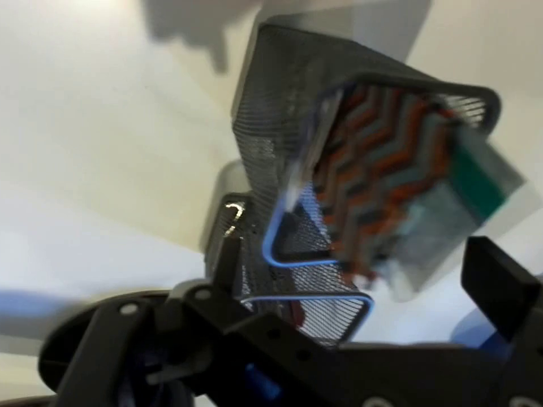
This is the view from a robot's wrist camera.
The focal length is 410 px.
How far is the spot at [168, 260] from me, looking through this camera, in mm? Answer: 343 millimetres
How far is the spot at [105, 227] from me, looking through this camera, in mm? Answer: 304 millimetres
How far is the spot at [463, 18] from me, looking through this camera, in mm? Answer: 264 millimetres
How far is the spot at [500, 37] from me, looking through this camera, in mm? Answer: 280 millimetres
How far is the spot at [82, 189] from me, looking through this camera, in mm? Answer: 278 millimetres
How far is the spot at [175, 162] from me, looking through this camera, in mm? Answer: 282 millimetres
